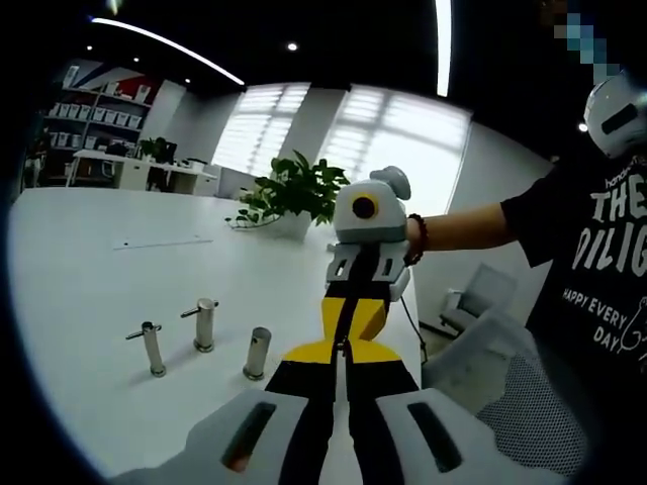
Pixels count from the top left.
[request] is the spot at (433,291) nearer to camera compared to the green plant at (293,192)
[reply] no
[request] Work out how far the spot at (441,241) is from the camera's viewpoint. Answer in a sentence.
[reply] Its depth is about 0.30 m.
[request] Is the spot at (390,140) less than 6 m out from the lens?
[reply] yes
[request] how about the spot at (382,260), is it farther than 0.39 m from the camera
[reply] no
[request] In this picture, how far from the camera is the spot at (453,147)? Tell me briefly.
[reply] 2.18 m, roughly.
